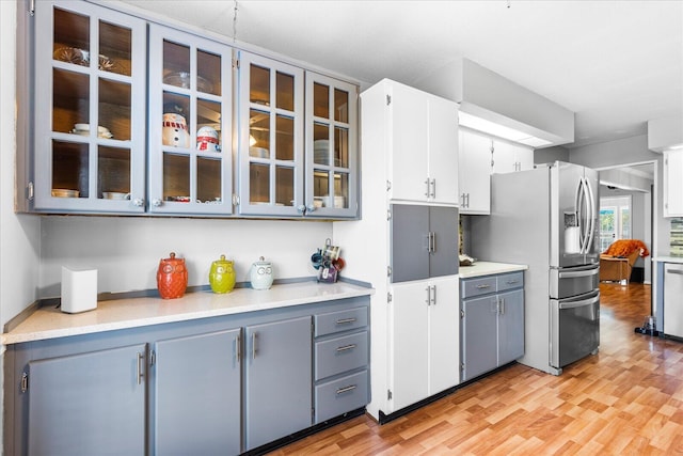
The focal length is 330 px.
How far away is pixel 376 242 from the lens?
7.34 feet

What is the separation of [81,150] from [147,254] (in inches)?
27.1

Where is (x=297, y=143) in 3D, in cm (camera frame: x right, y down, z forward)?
(-29, -55, 213)

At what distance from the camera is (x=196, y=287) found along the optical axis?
2.11 m

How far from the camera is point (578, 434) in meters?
2.06

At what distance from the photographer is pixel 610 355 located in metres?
3.35

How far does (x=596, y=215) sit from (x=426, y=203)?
208 centimetres

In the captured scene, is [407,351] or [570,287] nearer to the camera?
[407,351]

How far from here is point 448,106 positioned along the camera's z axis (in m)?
2.50

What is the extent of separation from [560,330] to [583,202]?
121 centimetres

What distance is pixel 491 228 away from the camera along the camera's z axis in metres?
3.37

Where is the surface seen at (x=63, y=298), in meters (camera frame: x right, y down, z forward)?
(-1.31, 0.33, 1.54)

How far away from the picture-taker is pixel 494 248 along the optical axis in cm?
333

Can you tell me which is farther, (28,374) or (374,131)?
(374,131)

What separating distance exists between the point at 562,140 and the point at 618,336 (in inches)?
95.7

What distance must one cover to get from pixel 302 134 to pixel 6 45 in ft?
4.50

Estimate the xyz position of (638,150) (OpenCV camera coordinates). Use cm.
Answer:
(400, -105, 440)

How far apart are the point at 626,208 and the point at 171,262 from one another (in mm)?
10639

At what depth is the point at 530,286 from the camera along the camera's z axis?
10.0ft

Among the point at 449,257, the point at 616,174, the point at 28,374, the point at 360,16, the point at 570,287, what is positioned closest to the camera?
the point at 28,374

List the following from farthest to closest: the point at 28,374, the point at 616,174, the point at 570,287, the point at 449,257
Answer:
the point at 616,174 → the point at 570,287 → the point at 449,257 → the point at 28,374

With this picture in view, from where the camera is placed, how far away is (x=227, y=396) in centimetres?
171

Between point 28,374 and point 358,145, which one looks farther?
point 358,145
